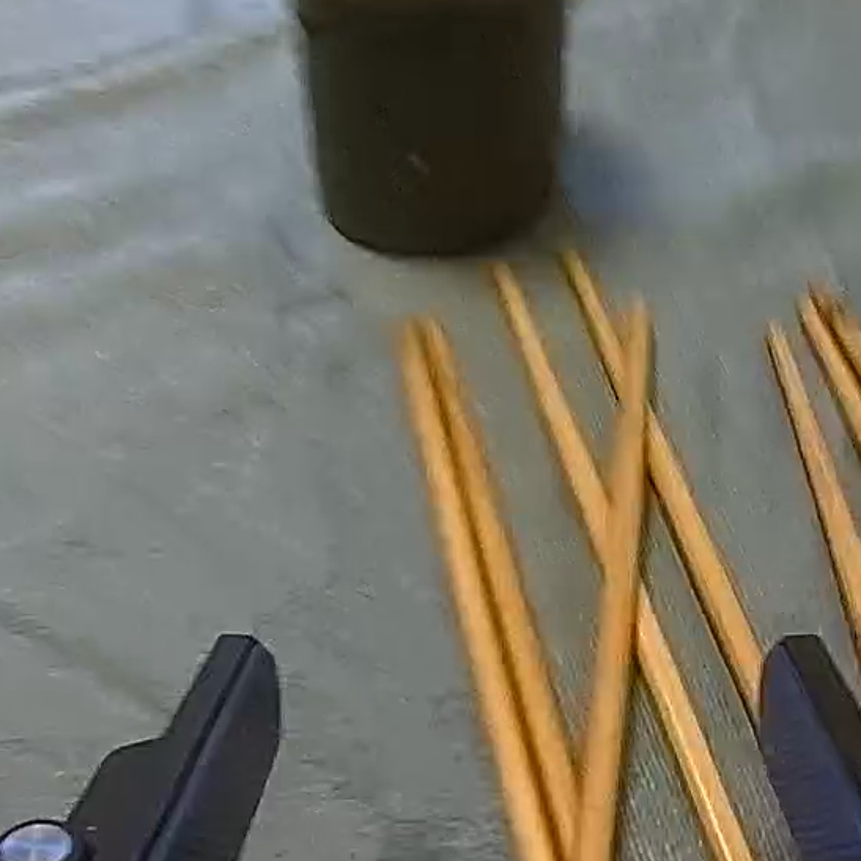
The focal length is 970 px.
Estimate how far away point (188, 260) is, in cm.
27.8
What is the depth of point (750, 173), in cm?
30.4
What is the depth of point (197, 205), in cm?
29.5
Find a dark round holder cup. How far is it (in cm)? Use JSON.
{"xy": [427, 48], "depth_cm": 22.4}
